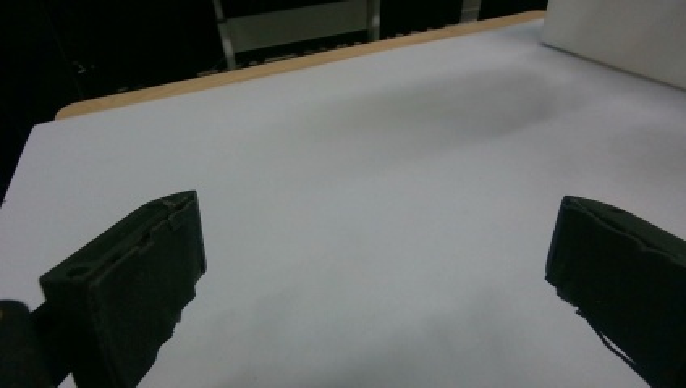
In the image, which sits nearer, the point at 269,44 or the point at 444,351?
the point at 444,351

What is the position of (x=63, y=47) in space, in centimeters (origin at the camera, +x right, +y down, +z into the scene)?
(-87.2, -46.0, 108.9)

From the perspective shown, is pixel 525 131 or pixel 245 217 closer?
pixel 245 217

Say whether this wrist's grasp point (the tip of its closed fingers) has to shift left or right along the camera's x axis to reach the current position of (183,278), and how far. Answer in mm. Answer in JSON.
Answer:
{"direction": "left", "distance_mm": 46}

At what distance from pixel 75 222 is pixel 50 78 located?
1.212m

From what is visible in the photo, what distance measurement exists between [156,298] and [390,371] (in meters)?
0.112

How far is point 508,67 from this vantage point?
401 millimetres

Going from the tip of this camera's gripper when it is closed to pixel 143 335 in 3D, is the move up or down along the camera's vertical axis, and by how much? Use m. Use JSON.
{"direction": "down", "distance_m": 0.019}

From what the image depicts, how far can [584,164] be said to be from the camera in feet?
0.839

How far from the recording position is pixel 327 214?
0.225 metres

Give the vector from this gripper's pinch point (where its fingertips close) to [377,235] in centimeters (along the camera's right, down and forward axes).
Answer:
(1.1, 1.7, 9.6)

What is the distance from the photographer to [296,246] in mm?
204

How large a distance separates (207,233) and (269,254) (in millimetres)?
45

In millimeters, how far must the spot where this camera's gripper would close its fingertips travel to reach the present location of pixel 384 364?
77

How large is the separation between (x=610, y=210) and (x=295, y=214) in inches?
6.84

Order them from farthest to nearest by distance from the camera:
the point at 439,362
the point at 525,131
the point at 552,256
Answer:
the point at 525,131, the point at 439,362, the point at 552,256

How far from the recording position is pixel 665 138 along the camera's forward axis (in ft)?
0.911

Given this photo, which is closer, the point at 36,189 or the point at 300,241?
the point at 300,241

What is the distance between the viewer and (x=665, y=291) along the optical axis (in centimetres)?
6.4

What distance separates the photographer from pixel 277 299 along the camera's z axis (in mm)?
178

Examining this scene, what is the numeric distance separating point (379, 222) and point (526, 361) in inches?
4.08

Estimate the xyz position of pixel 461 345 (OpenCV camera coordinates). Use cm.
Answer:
(5.3, 6.7, 15.7)

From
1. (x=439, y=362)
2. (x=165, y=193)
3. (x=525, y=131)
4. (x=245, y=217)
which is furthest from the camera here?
(x=525, y=131)

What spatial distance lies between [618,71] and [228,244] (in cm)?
43.5

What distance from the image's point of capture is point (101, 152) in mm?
291

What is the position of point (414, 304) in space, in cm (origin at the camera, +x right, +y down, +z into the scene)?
(3.5, 5.4, 17.3)

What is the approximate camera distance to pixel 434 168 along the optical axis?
0.256 metres
